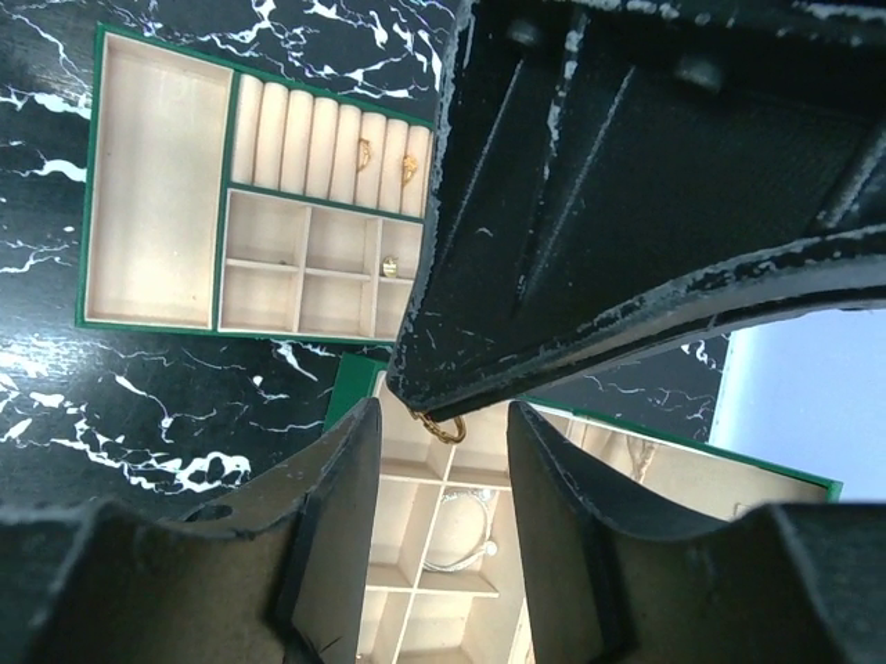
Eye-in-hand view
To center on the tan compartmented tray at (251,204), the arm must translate left.
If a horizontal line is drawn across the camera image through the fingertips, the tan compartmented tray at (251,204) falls above it.
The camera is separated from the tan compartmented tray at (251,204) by 330 mm.
